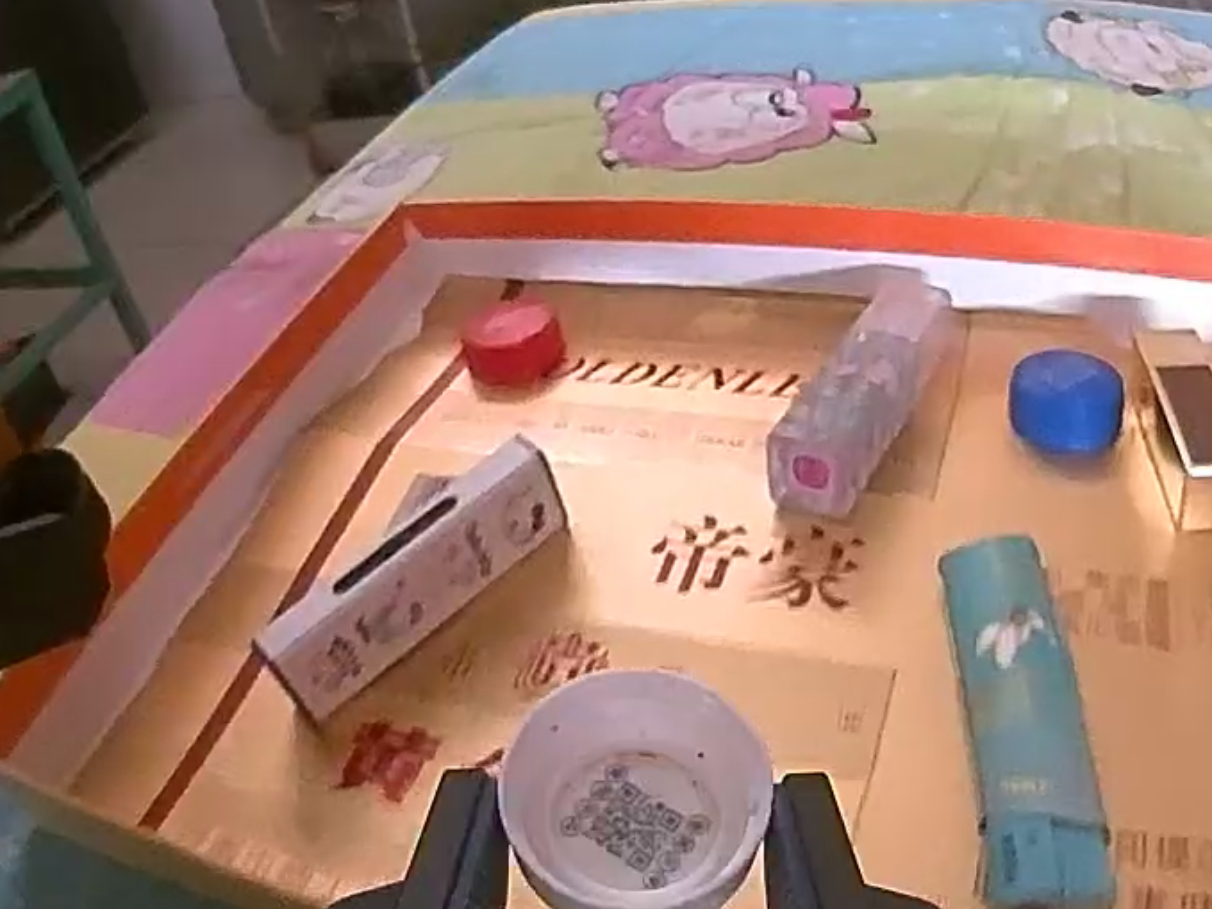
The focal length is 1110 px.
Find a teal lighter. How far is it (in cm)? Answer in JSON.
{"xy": [1045, 838], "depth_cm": 17.7}
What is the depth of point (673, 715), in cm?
12.5
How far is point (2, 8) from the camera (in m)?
2.075
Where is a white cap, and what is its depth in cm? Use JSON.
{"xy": [629, 790], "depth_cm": 12.5}
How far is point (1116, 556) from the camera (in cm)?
22.9
